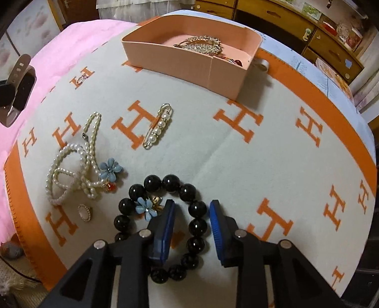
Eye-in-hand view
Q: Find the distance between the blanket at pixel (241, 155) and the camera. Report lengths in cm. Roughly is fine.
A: 14 cm.
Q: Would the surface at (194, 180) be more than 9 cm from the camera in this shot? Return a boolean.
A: True
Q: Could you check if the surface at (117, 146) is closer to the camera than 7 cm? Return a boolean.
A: False
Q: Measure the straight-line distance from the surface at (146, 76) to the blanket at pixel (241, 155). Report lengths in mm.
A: 156 mm.
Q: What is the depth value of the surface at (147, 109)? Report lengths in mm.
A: 162 mm.
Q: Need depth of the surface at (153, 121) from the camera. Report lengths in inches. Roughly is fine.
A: 6 in.
